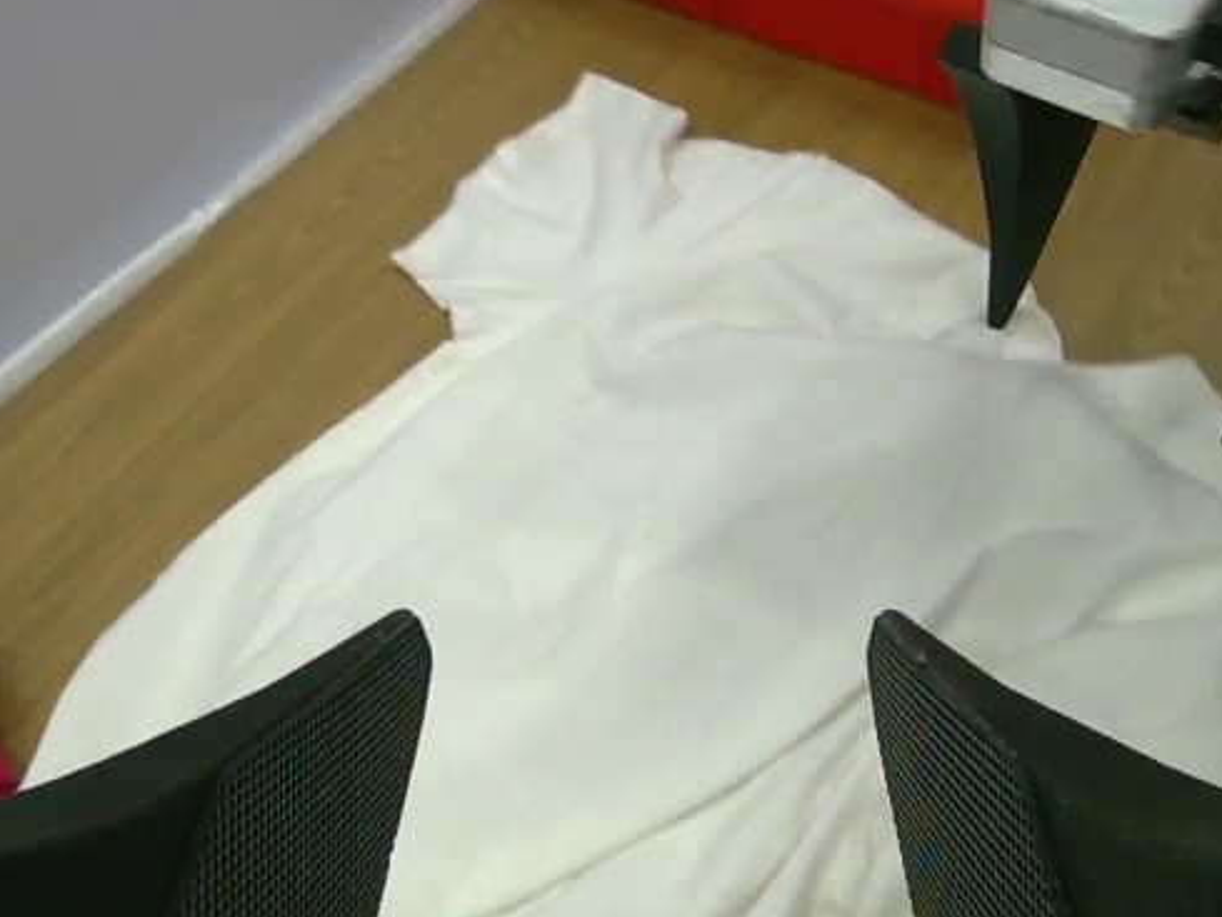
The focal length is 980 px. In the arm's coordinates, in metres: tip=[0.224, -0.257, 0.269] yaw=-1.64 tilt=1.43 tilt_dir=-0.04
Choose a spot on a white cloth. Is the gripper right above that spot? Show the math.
White cloth: pixel (718, 426)
Going straight down, the gripper lands at: (792, 910)
Offset right in the image ≈ -0.020 m
Offset up in the image ≈ 0.205 m
Image right, in the arm's axes = (cos(yaw), sin(yaw)) = (cos(-1.64), sin(-1.64)) = (-0.069, -0.998)
Image up, in the arm's axes = (-sin(yaw), cos(yaw)) = (0.998, -0.069)
Move = offset right × image right + offset up × image up = -0.020 × (-0.069, -0.998) + 0.205 × (0.998, -0.069) = (0.206, 0.006) m
New position = tip + move = (0.224, -0.257) + (0.206, 0.006) = (0.430, -0.251) m
Length of the move = √(0.206² + 0.006²) = 0.206 m
Lined up (within 0.02 m)? 0.206 ≥ 0.02, so no
